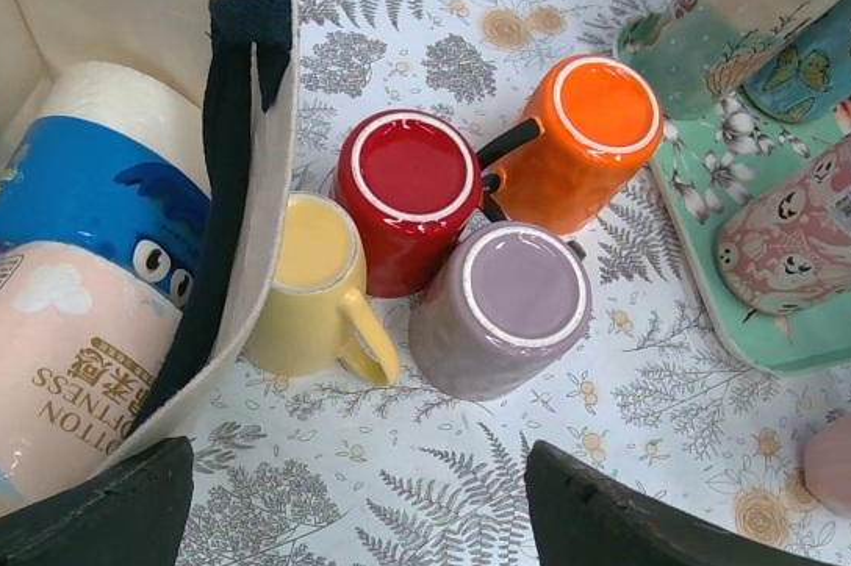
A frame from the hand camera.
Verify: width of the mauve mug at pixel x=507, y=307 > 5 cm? Yes.
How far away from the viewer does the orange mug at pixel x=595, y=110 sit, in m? 0.370 m.
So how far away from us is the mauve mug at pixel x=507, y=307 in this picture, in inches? 12.8 in.
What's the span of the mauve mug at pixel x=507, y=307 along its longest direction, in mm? 114 mm.
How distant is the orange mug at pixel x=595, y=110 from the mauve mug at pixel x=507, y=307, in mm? 149 mm.
